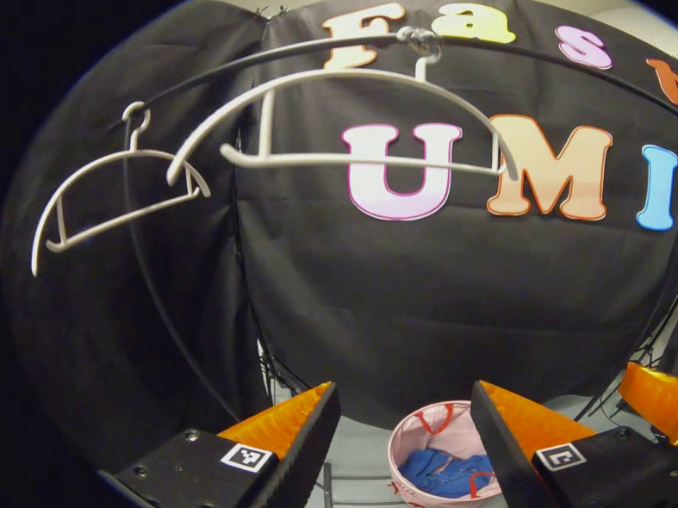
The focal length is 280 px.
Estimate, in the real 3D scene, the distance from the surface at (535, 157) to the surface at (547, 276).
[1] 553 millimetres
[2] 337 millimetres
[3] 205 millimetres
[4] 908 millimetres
[2]

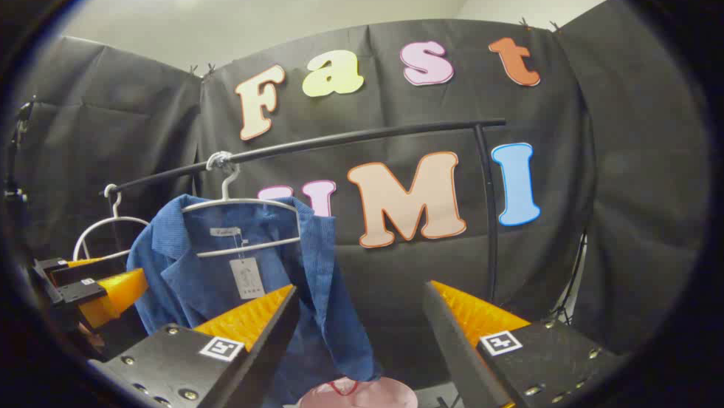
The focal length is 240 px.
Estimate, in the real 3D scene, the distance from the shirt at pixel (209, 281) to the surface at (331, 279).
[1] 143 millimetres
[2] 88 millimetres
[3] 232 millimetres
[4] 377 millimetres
[3]

